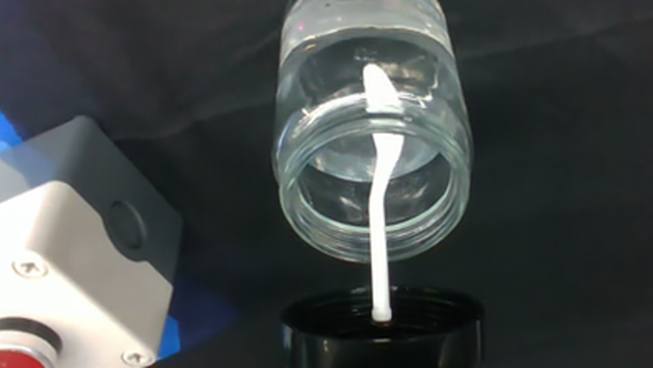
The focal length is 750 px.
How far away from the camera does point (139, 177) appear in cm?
34.8

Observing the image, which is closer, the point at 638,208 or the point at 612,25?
the point at 612,25

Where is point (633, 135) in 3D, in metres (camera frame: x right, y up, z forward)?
(0.143, 0.023, 0.339)

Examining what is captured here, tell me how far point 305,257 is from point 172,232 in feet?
0.23

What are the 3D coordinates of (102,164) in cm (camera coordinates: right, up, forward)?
(-9.3, 0.8, 32.6)

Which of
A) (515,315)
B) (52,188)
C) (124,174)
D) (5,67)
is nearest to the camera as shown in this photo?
(52,188)

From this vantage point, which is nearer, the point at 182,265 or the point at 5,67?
the point at 5,67

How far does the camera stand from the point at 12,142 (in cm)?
34.2

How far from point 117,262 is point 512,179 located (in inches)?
7.17

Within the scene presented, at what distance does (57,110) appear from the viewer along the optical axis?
33.1cm

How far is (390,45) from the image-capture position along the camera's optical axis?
245mm

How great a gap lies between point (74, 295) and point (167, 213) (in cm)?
8.1

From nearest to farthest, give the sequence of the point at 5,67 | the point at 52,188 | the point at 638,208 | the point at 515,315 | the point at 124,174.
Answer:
the point at 52,188 → the point at 5,67 → the point at 124,174 → the point at 638,208 → the point at 515,315

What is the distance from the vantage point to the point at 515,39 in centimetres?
30.7

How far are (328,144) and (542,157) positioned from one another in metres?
0.15

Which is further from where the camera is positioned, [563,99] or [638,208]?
[638,208]

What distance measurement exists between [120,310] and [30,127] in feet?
0.31

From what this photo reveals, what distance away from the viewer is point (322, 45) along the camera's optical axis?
0.813ft

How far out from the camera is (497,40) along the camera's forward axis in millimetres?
307

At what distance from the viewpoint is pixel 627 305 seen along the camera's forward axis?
0.42m

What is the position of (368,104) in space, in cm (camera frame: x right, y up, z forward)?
(1.3, 2.4, 22.7)

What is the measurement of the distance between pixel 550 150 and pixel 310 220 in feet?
0.50

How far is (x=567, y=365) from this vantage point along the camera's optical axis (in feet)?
1.50
